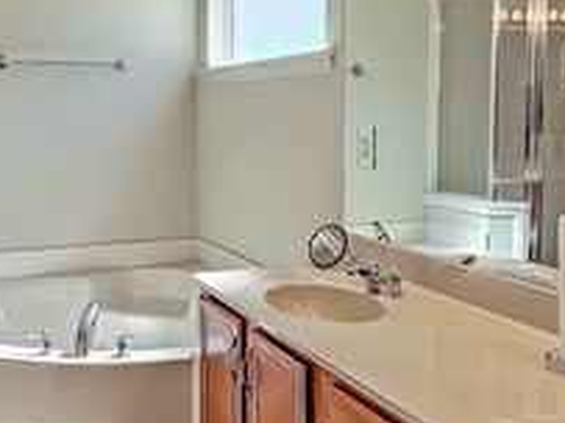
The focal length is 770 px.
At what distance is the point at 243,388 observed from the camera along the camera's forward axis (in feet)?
6.67

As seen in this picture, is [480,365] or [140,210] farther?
[140,210]

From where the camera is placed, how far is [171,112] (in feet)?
12.3

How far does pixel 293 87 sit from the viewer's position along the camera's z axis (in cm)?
281

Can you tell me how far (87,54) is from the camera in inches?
140

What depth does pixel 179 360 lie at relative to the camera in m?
2.50

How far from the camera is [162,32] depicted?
3.67m

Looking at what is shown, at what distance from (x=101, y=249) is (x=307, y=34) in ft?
5.15

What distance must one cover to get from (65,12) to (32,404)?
6.06 feet

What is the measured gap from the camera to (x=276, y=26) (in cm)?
310

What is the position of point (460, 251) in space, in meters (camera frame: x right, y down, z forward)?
(0.47, 0.10, 2.07)

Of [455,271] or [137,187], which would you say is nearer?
[455,271]

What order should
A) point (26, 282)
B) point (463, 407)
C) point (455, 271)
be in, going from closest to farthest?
point (463, 407), point (455, 271), point (26, 282)

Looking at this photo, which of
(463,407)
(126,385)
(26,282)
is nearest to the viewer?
(463,407)

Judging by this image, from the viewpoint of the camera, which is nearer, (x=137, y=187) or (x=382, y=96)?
(x=382, y=96)

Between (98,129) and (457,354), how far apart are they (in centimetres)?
247

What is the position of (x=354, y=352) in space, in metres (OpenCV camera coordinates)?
(0.15, 0.29, 1.64)

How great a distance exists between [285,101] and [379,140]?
0.65 metres

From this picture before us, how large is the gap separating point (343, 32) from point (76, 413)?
150 cm

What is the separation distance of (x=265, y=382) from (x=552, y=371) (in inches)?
27.4

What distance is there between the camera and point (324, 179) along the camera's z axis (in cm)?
262

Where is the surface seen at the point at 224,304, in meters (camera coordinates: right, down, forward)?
(-0.17, 0.26, 2.17)

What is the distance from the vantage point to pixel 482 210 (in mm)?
1996
